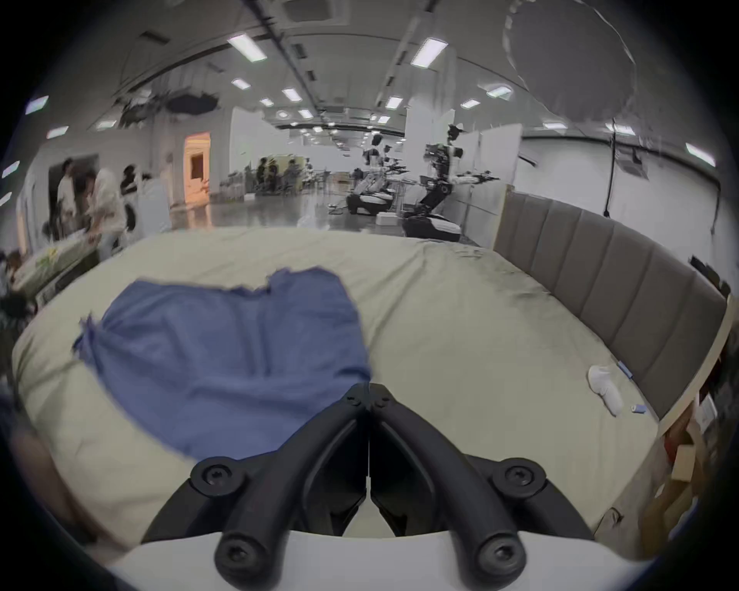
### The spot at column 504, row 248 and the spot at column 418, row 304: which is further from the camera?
The spot at column 504, row 248

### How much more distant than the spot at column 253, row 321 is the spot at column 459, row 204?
117.6 inches

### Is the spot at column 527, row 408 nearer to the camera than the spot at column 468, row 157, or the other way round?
The spot at column 527, row 408

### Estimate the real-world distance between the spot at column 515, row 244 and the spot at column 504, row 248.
3.5 inches

